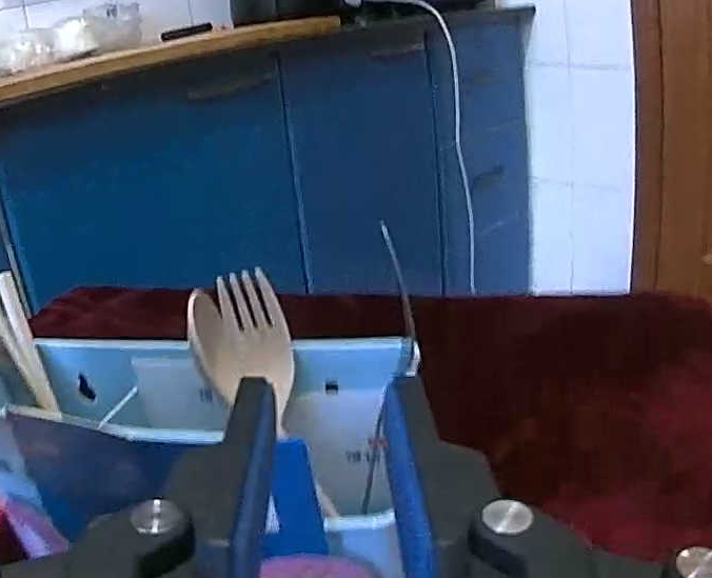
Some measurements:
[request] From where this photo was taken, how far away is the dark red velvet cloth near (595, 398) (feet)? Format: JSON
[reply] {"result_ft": 1.2}
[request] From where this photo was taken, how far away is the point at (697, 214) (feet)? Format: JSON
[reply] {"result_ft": 4.4}
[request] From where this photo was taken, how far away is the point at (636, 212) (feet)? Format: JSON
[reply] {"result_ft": 4.8}
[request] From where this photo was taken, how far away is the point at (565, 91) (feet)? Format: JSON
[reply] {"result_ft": 4.8}
